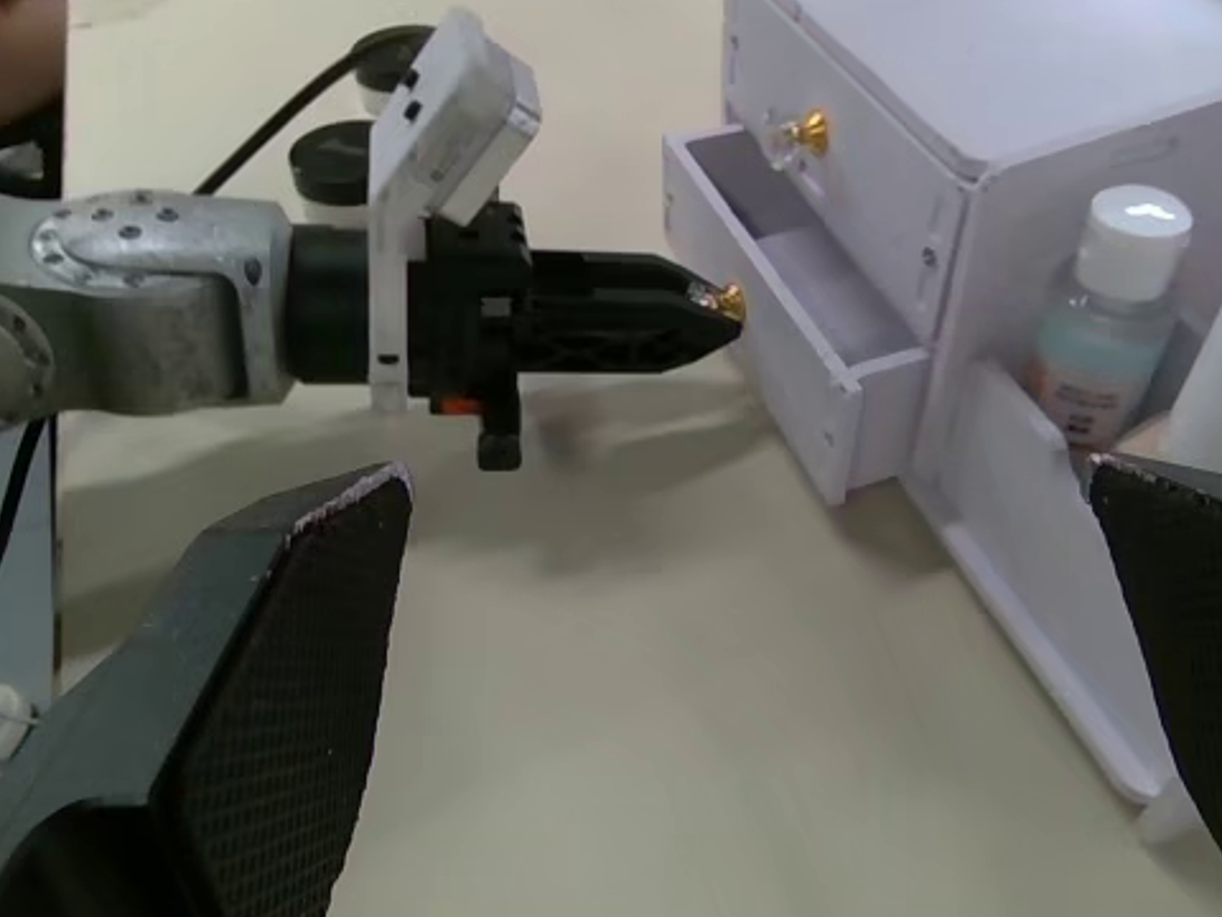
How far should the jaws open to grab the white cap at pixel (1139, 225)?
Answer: Around 2.2 centimeters across.
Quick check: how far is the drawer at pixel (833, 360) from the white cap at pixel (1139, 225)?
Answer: ~9.0 centimeters
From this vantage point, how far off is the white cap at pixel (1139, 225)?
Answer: The camera is 23.2 centimeters from the white cap at pixel (1139, 225).
